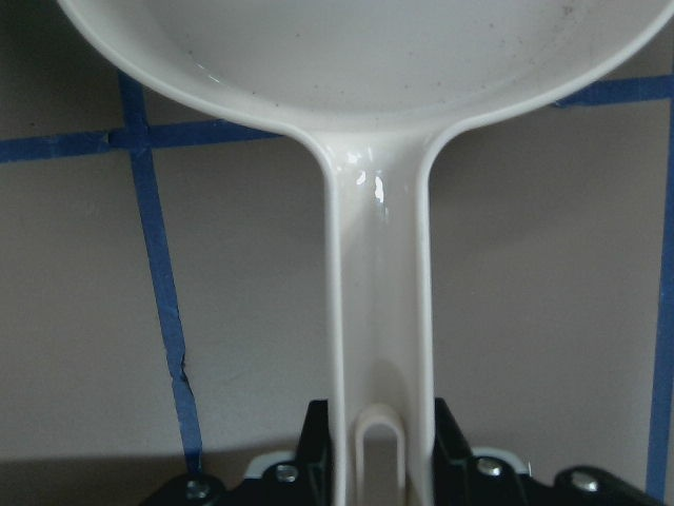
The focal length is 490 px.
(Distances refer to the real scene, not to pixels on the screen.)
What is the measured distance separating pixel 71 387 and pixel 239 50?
184 millimetres

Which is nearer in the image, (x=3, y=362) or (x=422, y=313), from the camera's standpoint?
(x=422, y=313)

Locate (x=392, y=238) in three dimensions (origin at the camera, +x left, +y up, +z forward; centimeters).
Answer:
(-1.5, 0.4, 14.2)

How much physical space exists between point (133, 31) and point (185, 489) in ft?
0.49

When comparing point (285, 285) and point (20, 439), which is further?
point (20, 439)

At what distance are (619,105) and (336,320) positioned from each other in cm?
16.6

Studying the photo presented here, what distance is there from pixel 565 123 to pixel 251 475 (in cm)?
19.2

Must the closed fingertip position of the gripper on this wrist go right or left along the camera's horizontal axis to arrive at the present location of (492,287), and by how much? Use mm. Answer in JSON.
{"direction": "right", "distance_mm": 61}

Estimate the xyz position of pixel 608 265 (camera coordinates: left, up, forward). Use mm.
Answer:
(-126, -6, 229)

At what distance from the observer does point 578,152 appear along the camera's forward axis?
0.714ft

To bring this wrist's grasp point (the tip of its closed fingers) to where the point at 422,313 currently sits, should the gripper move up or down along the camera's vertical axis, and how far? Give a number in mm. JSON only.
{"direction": "up", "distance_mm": 40}

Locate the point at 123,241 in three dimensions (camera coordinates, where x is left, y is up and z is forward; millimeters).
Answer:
(101, 5, 229)

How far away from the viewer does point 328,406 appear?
13.8 cm

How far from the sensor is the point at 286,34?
0.626 feet

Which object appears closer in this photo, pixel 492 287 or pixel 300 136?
pixel 300 136

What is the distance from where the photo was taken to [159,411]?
24.9cm

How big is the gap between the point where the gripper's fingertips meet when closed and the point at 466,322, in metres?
0.09

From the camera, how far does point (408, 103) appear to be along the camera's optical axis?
0.609 ft

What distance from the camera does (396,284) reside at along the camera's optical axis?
0.465ft

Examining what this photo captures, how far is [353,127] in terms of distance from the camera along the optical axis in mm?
153

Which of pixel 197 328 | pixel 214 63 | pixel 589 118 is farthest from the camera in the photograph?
pixel 197 328

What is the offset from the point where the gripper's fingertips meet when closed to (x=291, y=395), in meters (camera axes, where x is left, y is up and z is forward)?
(0.036, -0.014, 0.086)

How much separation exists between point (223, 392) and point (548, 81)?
0.20 meters

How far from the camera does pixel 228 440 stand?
0.25 meters

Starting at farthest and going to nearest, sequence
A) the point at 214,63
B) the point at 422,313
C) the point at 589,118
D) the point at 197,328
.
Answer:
1. the point at 197,328
2. the point at 589,118
3. the point at 214,63
4. the point at 422,313

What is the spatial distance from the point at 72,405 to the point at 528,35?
26.7cm

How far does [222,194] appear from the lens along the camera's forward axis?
0.22m
